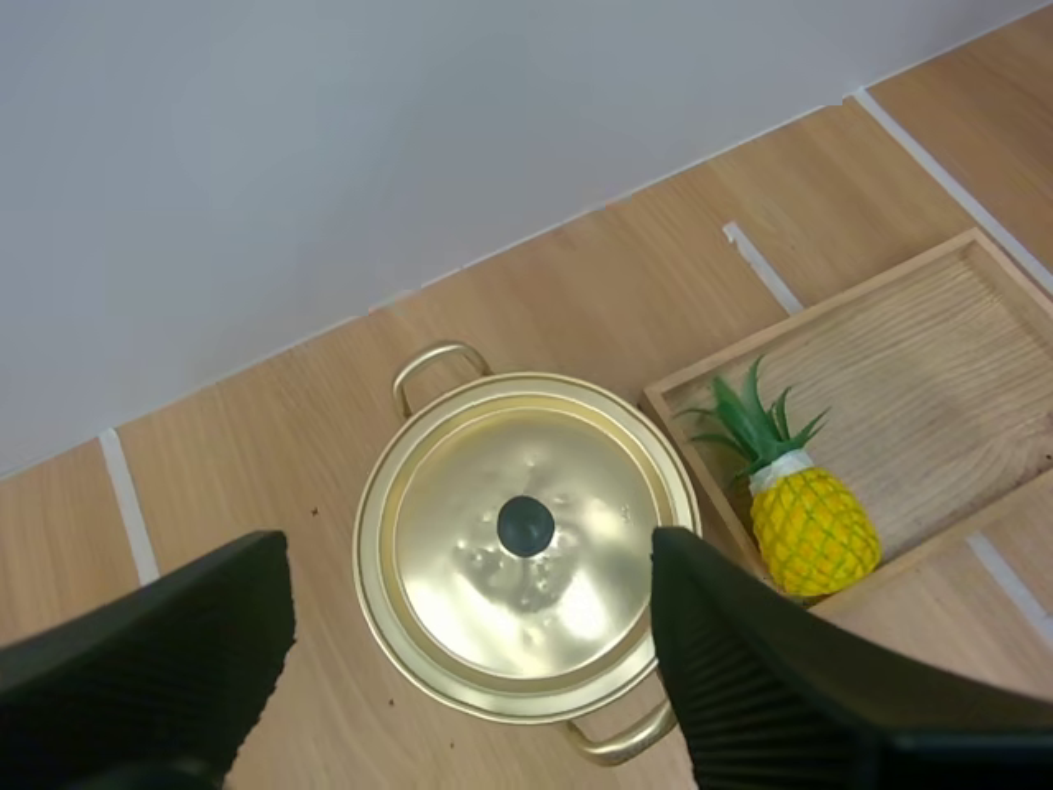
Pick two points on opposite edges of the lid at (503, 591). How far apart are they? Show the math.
Real size ≈ 17.1 cm
Edges: (464, 713), (574, 379)
Size in pixels = √((574 - 464)² + (713 - 379)²) = 352 px
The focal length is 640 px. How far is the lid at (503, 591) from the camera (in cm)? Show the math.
Depth = focal length × real size / size in pixels = 640 × 17.1 / 352 = 31.1 cm
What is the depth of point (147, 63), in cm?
23.7
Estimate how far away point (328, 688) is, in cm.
35.9
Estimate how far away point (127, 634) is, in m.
0.07
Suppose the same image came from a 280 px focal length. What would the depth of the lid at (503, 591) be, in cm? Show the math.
Depth = focal length × real size / size in pixels = 280 × 17.1 / 352 = 13.6 cm
